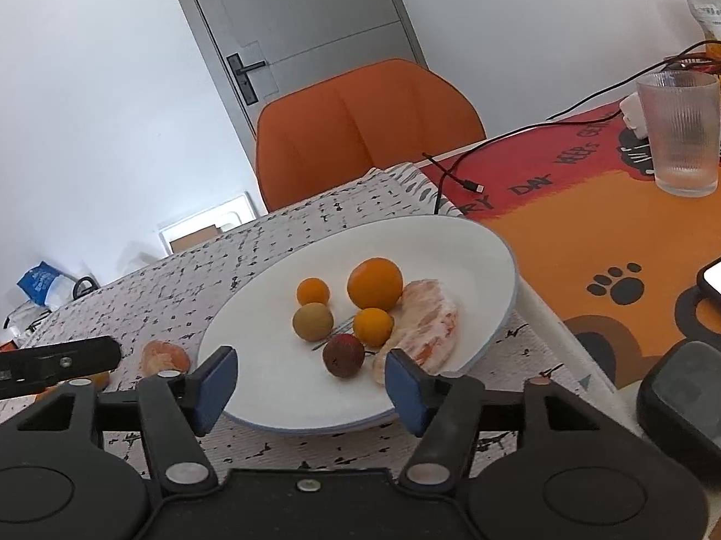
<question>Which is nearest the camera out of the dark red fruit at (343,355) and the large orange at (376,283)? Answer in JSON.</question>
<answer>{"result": "dark red fruit"}</answer>
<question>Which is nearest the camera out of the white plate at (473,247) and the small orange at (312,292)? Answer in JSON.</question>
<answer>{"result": "white plate"}</answer>
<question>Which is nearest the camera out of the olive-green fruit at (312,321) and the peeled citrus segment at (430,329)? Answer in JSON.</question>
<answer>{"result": "peeled citrus segment"}</answer>
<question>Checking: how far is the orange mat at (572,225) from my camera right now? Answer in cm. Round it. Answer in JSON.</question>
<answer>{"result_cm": 29}</answer>
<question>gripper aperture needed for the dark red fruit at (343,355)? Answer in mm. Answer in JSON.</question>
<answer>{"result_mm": 24}</answer>
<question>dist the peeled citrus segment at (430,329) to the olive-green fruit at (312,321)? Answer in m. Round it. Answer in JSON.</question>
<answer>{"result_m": 0.09}</answer>
